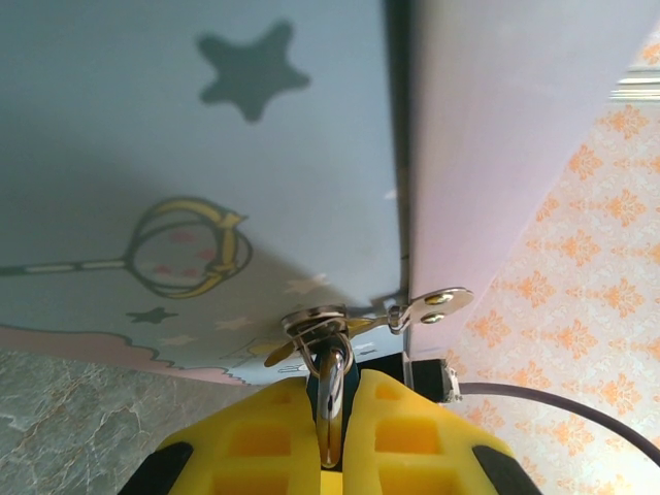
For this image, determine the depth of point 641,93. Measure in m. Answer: Somewhere near 0.631 metres.
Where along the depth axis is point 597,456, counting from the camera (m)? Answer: It's roughly 0.590 metres from the lens.
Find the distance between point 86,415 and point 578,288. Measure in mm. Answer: approx 688 millimetres
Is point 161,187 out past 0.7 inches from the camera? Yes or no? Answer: yes
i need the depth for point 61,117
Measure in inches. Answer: Roughly 1.3 inches from the viewpoint.
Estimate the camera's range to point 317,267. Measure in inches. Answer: Looks like 2.6 inches.
